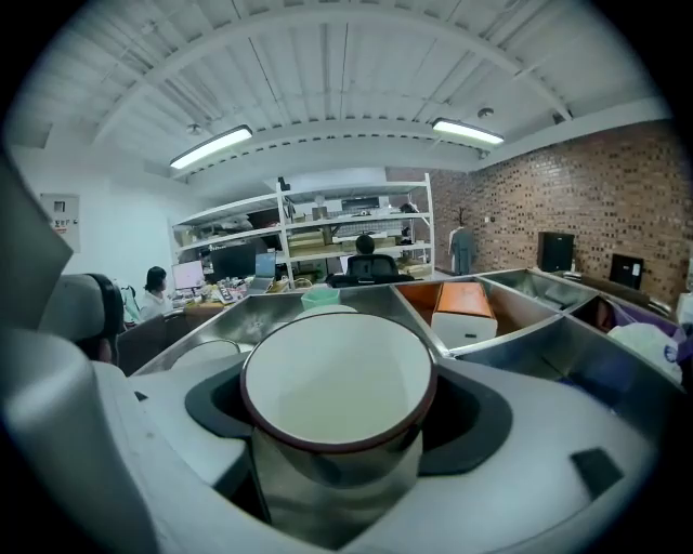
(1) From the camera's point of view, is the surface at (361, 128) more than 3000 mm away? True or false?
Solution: False.
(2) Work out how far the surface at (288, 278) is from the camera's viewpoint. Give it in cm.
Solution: 218.3 cm.
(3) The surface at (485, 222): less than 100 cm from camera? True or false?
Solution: False.
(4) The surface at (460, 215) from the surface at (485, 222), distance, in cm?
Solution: 63.2 cm.
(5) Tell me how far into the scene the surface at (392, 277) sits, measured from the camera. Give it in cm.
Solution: 88.1 cm.
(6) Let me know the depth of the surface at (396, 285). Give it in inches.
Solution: 13.2 in.
